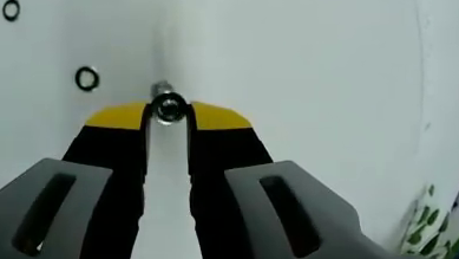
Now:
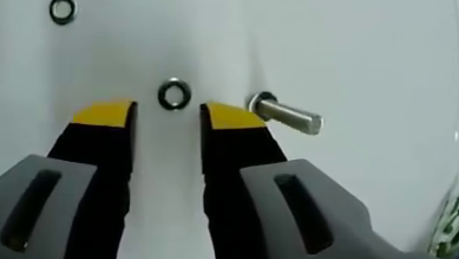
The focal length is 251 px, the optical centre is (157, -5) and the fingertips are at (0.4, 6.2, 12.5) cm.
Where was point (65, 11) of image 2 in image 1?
[13, 11]
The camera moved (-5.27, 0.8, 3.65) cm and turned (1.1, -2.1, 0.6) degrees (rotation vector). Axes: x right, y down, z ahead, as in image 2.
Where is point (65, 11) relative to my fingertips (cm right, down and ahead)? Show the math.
Match in image 1: (13, 11)
Lens distortion: too large to triangulate
Estimated depth: about 14.7 cm
Right of the camera: about -5.6 cm
Down from the camera: about 1.0 cm
Offset = (right, down, depth) - fingertips = (-5.6, 1.0, 14.7) - (0.4, 6.2, 12.5) = (-6.0, -5.2, 2.2) cm
Between the fingers? no
